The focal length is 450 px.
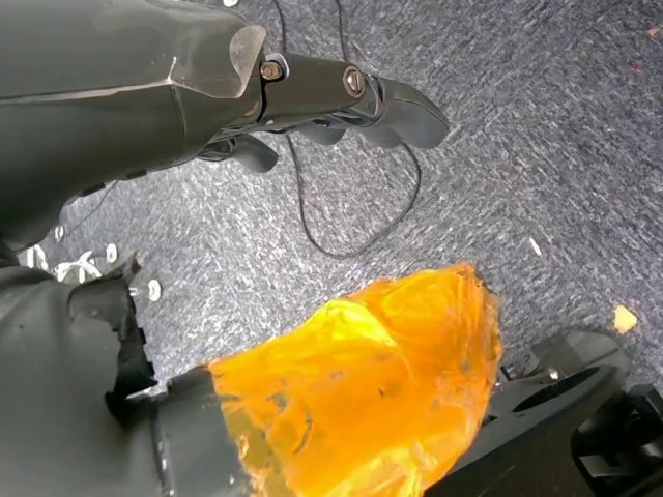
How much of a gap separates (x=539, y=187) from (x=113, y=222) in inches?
38.15

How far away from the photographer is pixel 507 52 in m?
0.618

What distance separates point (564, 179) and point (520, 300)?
164mm

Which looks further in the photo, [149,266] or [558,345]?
[149,266]

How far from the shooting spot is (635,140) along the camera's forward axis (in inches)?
20.64

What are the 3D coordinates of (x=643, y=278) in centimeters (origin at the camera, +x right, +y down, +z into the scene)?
(35.9, 3.4, 51.1)

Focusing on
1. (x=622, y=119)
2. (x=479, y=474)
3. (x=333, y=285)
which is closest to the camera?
(x=479, y=474)

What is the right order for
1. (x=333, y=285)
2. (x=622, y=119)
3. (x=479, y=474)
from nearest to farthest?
(x=479, y=474)
(x=622, y=119)
(x=333, y=285)

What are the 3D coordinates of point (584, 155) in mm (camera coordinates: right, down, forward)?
(314, -115, 553)

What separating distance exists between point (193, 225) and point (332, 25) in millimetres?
480

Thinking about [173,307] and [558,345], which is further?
[173,307]

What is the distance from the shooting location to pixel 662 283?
1.646 ft

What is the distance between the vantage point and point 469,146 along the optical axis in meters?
0.640

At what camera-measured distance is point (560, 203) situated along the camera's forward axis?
0.566 meters

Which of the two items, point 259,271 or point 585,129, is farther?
point 259,271

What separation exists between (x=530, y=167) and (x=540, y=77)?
0.120 m

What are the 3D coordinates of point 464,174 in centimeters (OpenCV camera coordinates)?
(19.1, -10.6, 64.1)

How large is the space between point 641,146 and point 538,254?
168 mm

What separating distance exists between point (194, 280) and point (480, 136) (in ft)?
2.056

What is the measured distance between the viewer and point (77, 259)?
3.856ft

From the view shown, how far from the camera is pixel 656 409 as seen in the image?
17.9 cm

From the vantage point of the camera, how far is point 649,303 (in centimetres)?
50.8

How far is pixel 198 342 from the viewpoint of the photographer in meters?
0.918
